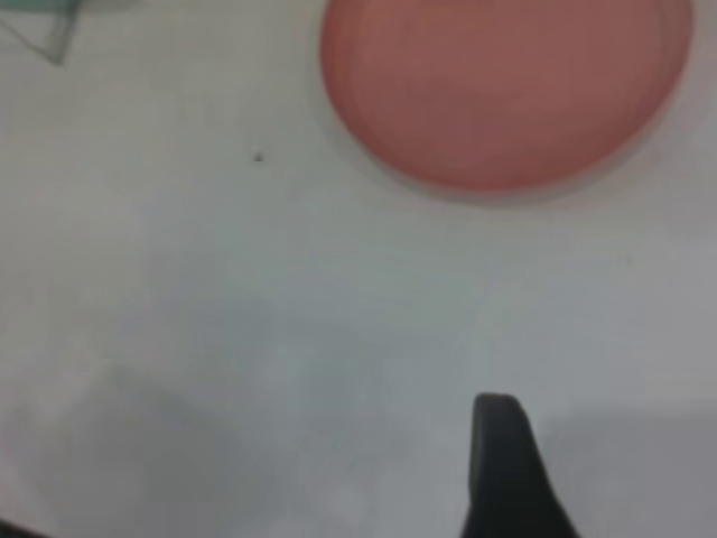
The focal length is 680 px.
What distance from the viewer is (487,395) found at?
0.349 meters

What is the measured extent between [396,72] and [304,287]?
0.142 metres

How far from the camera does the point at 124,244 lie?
430 millimetres

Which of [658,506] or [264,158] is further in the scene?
[264,158]

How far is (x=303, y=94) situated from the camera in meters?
0.428

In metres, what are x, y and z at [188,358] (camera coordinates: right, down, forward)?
(-0.095, 0.049, 0.398)

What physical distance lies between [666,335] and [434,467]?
0.132m

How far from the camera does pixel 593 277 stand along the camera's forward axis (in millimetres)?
354

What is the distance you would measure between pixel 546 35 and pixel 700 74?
8.6 cm

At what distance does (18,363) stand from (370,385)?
0.736ft

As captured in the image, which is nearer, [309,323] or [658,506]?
[658,506]

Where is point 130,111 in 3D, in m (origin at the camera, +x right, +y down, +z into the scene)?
(-0.147, -0.109, 0.456)

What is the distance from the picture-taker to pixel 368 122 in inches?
15.98

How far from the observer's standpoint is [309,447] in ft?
1.202

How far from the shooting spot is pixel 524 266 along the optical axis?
1.196 feet

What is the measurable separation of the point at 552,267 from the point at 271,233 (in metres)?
0.162

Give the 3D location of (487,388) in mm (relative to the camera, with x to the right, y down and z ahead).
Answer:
(70, 59, 352)

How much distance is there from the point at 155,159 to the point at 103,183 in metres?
0.038

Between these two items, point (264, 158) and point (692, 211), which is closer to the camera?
point (692, 211)

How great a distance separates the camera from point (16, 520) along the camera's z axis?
1.310 ft

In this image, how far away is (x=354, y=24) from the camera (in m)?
0.426
